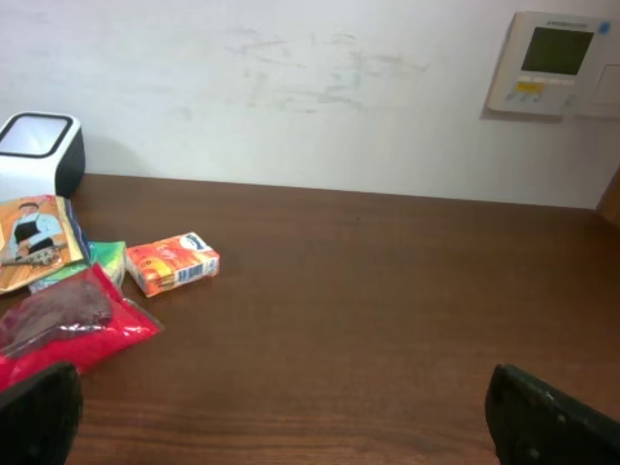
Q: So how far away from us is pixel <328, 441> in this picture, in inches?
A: Around 10.8 in
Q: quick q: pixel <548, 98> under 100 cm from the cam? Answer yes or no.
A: Yes
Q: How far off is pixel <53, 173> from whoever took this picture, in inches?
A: Around 17.8 in
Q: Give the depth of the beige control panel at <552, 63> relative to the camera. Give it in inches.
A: Around 24.1 in
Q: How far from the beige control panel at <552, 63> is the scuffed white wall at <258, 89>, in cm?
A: Around 41.7 cm
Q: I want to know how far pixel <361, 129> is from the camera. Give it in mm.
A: Around 622 mm
